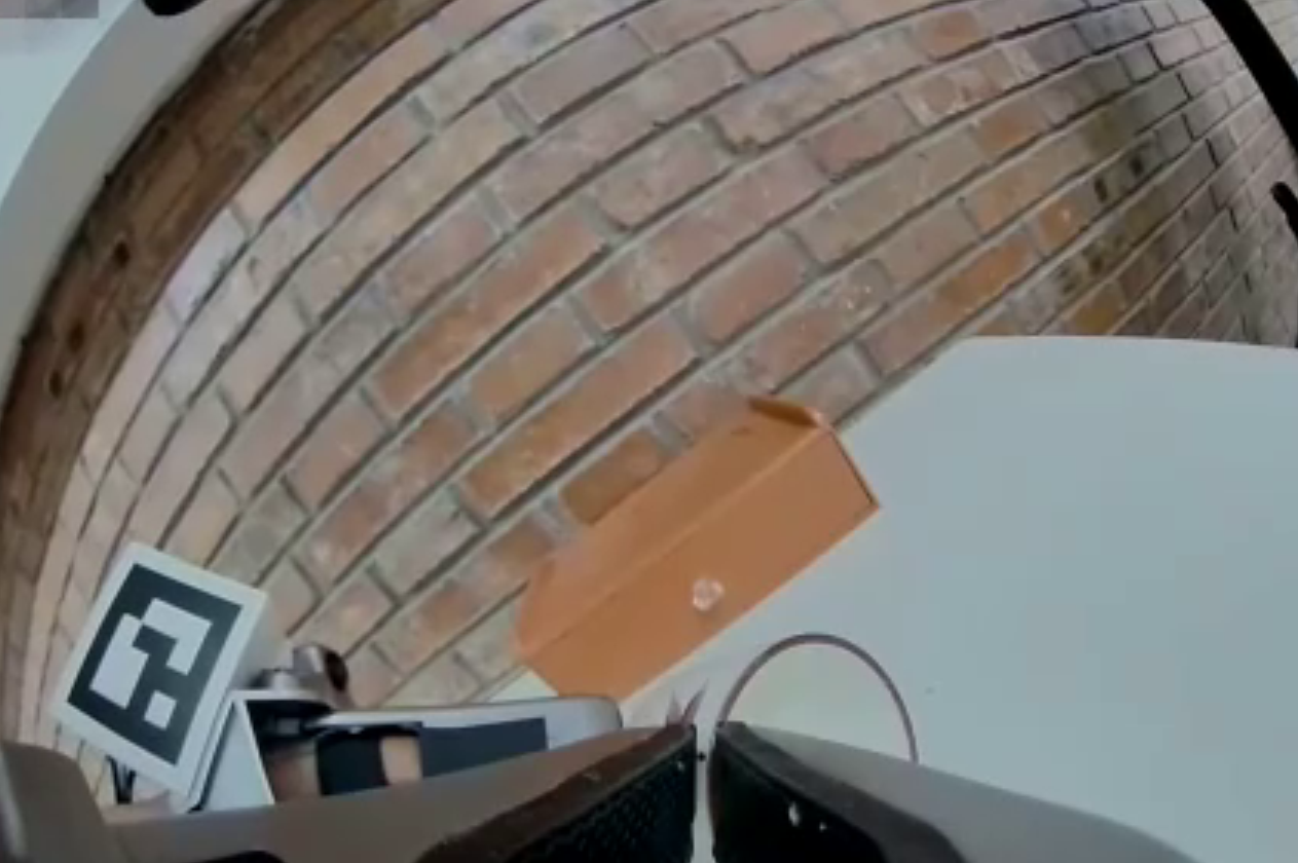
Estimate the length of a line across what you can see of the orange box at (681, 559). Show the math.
Physical size: about 24.0 cm
Endpoints: (538, 676), (835, 435)
Size in the image = sqrt((835 - 538)^2 + (676 - 435)^2) = 382 px
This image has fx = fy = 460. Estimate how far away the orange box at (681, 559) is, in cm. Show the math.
Depth = focal length * physical size / size in the image = 460 * 24.0 / 382 = 28.9 cm
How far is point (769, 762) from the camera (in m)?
0.085
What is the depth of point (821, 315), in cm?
39.2
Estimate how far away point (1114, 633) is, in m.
0.132
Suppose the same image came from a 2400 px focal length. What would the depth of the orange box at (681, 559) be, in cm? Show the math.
Depth = focal length * physical size / size in the image = 2400 * 24.0 / 382 = 150.8 cm
